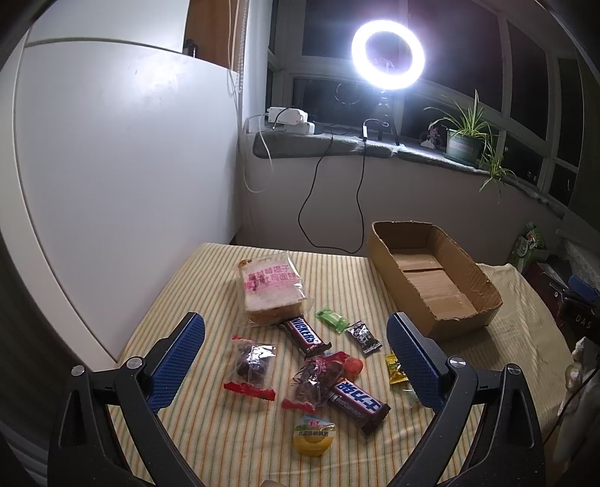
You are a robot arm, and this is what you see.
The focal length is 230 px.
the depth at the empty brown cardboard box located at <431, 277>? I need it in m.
0.390
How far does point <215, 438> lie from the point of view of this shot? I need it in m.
0.161
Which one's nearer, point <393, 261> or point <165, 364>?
point <165, 364>
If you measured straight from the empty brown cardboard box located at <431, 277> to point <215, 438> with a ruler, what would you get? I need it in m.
0.434
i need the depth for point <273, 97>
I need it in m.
1.125
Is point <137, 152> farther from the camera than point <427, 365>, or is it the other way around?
point <137, 152>
